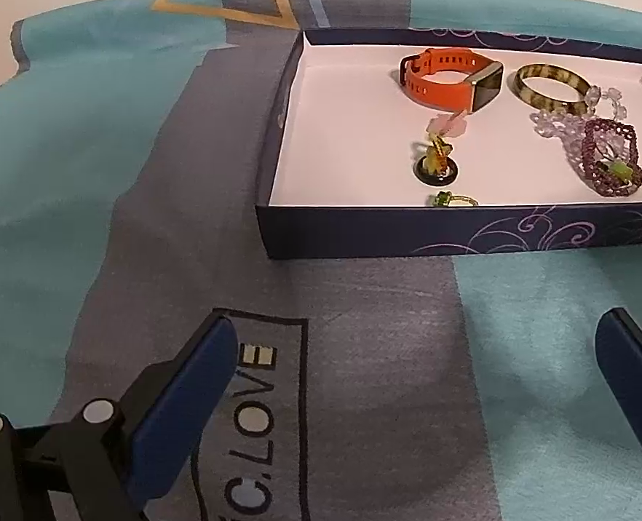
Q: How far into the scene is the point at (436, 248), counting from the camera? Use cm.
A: about 19.0 cm
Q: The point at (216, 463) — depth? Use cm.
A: about 14.3 cm
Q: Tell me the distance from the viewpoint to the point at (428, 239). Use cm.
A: about 18.5 cm
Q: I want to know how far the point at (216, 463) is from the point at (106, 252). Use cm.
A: about 11.7 cm
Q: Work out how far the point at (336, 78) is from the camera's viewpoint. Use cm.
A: about 29.4 cm
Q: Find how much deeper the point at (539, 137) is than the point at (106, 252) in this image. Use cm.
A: about 3.7 cm
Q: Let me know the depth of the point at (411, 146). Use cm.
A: about 24.2 cm
